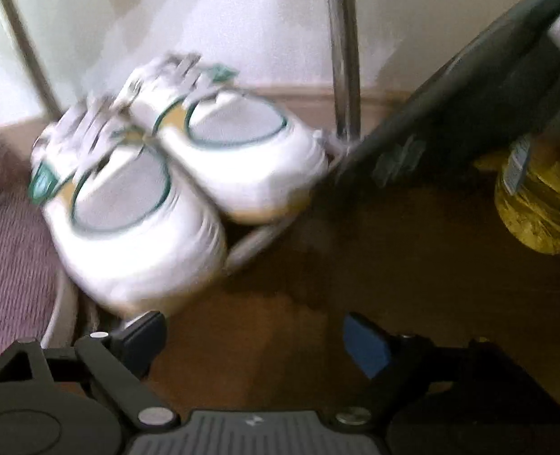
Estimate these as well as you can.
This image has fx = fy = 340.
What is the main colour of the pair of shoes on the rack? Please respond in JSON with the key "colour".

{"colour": "white"}

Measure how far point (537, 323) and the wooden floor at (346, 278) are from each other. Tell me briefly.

The straight-line distance between point (537, 323) and the wooden floor at (346, 278) is 184mm.

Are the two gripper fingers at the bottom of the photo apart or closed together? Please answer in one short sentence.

The two gripper fingers are apart.

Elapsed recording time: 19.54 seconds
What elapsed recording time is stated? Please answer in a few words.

19.54 seconds

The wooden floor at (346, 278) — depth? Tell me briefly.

Measured from the camera, the wooden floor at (346, 278) is 280mm away.

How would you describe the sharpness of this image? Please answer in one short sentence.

The image is somewhat blurred.

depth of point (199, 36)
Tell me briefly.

The camera sees point (199, 36) at a depth of 318mm.

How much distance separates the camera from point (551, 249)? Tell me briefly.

The z-distance from the camera to point (551, 249) is 253mm.

